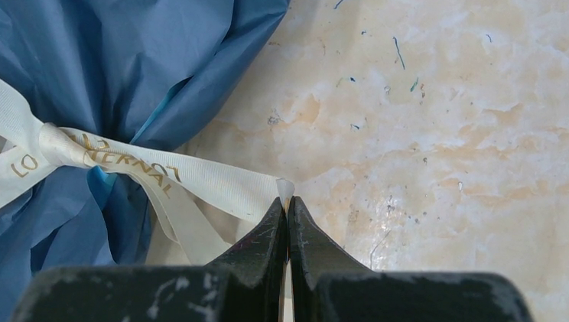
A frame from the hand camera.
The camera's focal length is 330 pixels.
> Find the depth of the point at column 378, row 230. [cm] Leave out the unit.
22.7
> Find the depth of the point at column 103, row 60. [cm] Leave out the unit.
18.8
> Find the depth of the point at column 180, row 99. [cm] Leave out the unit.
18.1
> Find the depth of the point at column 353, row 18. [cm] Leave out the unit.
23.5
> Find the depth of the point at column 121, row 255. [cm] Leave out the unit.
18.4
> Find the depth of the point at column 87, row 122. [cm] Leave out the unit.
18.6
